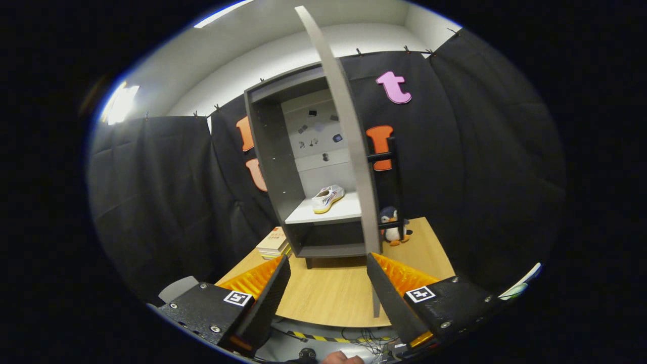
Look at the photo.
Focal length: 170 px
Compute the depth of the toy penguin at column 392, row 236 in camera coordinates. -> 74 cm or so.
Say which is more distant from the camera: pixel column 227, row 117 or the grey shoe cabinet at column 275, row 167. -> Looks like pixel column 227, row 117.
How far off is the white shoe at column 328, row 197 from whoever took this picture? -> Its depth is about 64 cm.
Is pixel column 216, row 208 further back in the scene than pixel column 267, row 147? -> Yes.
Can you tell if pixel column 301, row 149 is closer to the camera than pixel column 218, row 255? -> Yes.
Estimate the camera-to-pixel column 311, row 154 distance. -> Close to 80 cm.
